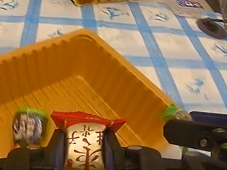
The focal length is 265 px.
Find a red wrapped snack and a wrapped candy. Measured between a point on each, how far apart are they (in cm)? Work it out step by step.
Red wrapped snack: pixel (84, 159), depth ≈ 13.5 cm
Wrapped candy: pixel (27, 126), depth ≈ 30.6 cm
Gap across the image ≈ 7.1 cm
Depth gap = 30.6 − 13.5 = 17.1 cm
Distance = √(gap across the image² + depth gap²) = √(7.1² + 17.1²) = 18.5 cm
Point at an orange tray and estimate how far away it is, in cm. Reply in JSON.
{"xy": [7, 74], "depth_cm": 33.8}
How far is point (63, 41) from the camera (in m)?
0.373
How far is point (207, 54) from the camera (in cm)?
51.4
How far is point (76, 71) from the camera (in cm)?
40.8
